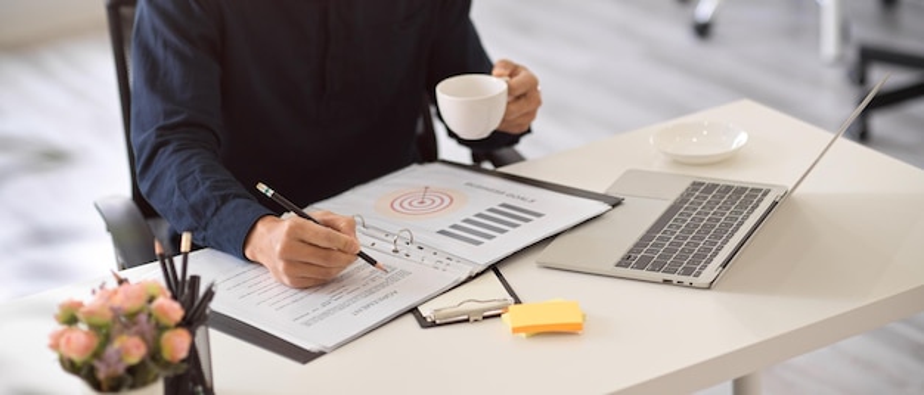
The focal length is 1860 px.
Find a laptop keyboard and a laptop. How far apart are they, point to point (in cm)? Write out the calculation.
Laptop keyboard: at (694, 229), depth ≈ 193.7 cm
Laptop: at (673, 226), depth ≈ 194.7 cm
Difference in the image plane ≈ 2.1 cm
Depth difference = 194.7 - 193.7 = 1.0 cm
Straight-line distance = √(difference in the image plane² + depth difference²) = √(2.1² + 1.0²) = 2.3 cm
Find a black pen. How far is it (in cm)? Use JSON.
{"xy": [309, 217], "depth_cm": 186.4}
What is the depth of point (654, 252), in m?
1.892
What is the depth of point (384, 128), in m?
2.357
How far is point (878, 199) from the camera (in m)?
1.987
